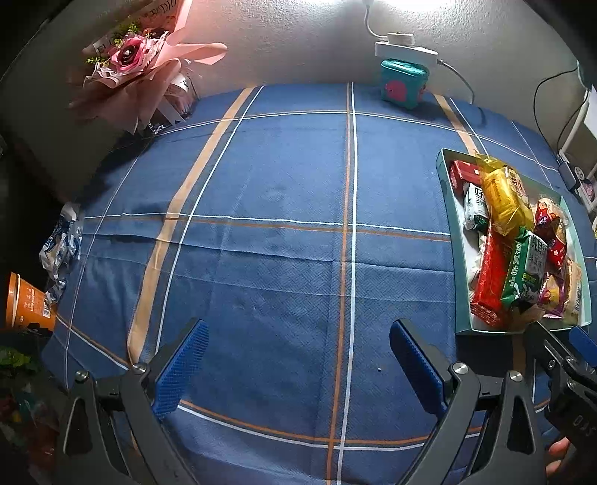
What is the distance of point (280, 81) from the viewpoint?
0.411 metres

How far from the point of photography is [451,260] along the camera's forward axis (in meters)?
0.205

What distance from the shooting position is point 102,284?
0.250 meters

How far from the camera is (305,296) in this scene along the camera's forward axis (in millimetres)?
212

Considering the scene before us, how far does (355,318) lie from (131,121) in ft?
1.600

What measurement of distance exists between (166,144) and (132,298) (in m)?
0.317

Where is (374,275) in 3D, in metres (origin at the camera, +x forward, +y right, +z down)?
(0.211, 0.074, 0.019)

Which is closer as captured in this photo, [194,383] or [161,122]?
[194,383]

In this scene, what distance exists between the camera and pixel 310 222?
0.245 meters

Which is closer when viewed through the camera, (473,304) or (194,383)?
(473,304)

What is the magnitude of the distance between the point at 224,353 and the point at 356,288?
140 millimetres

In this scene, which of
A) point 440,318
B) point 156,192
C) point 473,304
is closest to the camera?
point 473,304

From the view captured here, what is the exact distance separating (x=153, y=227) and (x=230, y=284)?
15.8 cm

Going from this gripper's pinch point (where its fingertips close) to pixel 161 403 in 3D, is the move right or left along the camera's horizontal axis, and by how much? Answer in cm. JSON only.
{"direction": "left", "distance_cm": 4.7}

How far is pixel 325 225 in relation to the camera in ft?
0.791

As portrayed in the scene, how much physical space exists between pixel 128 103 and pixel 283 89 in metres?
0.319

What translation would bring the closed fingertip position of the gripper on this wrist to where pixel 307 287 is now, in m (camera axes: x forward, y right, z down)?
(0.084, 0.010, -0.005)

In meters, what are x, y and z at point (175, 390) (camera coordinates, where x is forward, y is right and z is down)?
(0.071, -0.048, 0.054)

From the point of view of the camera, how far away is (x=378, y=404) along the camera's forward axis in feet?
0.522

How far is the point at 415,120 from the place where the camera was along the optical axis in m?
0.309

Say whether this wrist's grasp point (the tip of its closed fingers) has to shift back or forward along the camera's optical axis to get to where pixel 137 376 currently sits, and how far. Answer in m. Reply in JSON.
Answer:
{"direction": "back", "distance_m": 0.071}

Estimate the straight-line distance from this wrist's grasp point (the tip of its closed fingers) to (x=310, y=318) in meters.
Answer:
0.076

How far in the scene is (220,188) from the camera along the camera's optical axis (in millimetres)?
286

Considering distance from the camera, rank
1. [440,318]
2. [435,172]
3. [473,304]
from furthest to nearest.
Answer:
1. [435,172]
2. [440,318]
3. [473,304]

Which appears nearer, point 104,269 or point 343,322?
point 343,322

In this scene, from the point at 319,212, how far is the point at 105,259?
332mm

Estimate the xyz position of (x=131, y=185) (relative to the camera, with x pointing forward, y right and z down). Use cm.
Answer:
(33.4, -31.1, -13.1)
